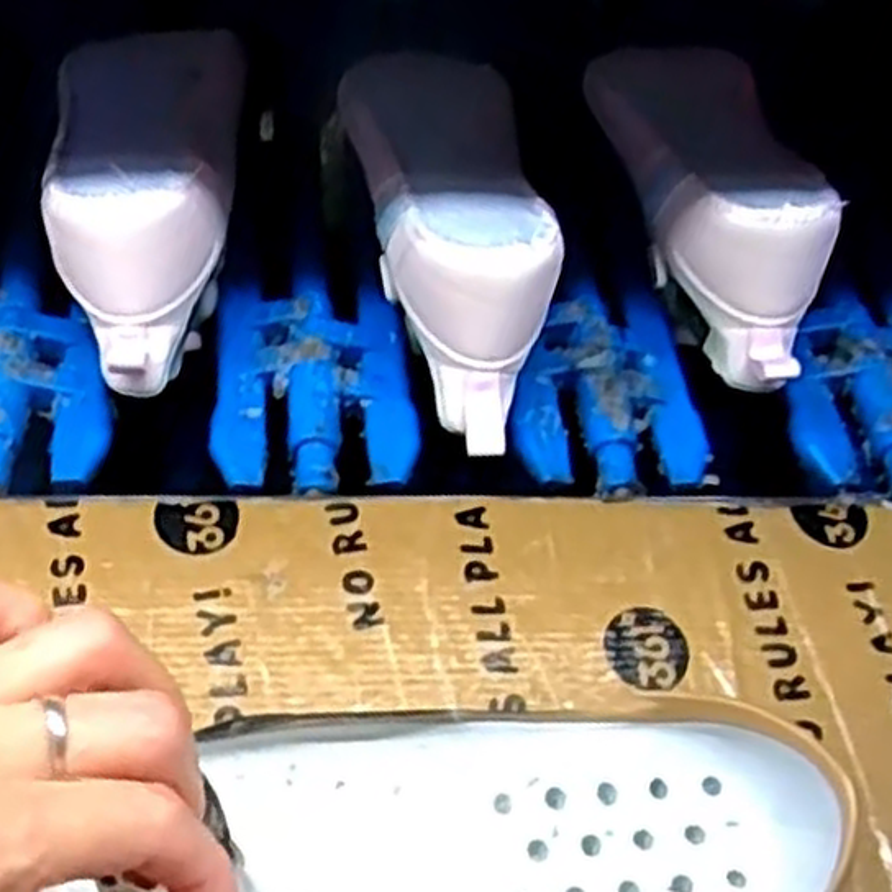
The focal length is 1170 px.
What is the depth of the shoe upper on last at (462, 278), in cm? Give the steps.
Endpoints: (396, 52), (503, 453)
True span: about 19.9 cm
Apparent span = sqrt((503 - 396)^2 + (453 - 52)^2) = 415 px
Depth = focal length * true span / apparent span = 1170 * 19.9 / 415 = 56.1 cm
